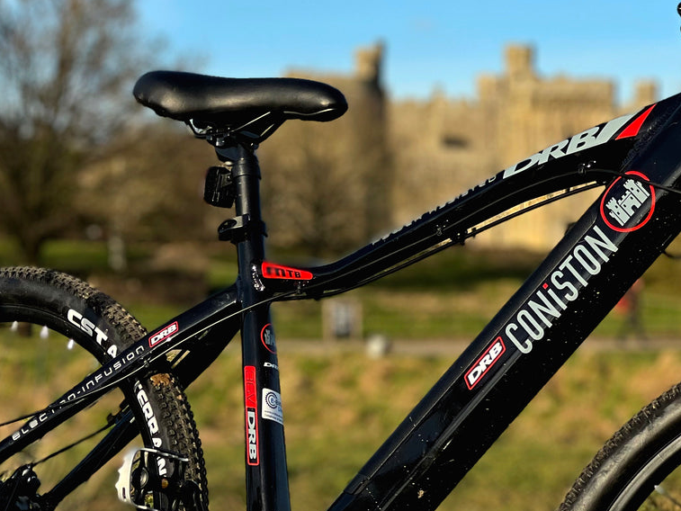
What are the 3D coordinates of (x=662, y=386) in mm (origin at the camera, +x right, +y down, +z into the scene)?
(3983, 1619, 16932)

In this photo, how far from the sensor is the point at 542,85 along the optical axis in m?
74.4

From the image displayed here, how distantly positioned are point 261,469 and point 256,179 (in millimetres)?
527

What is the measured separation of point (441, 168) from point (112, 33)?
131 feet

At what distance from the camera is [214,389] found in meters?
14.2

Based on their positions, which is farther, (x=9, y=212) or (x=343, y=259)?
(x=9, y=212)

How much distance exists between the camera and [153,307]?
1499 cm

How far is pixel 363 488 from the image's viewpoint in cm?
230

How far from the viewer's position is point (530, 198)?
231cm

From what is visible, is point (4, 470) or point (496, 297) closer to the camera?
point (4, 470)

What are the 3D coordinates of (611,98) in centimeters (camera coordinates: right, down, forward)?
(1537, -894, 7713)

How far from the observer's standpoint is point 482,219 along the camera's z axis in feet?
7.62

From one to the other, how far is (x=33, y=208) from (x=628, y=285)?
26.4 metres

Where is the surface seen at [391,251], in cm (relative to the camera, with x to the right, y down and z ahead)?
(9, -1, 236)

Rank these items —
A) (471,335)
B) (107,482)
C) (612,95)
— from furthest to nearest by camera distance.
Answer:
(612,95), (471,335), (107,482)

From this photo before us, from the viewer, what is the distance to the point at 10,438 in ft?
8.72

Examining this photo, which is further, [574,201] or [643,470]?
[574,201]

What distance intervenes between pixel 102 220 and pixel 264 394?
83.2 feet

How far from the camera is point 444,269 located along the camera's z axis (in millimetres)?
38450

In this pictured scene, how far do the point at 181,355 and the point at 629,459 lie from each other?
0.89 meters

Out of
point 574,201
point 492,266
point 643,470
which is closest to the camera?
point 643,470

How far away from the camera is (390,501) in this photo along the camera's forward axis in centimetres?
228

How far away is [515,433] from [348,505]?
14.5 metres
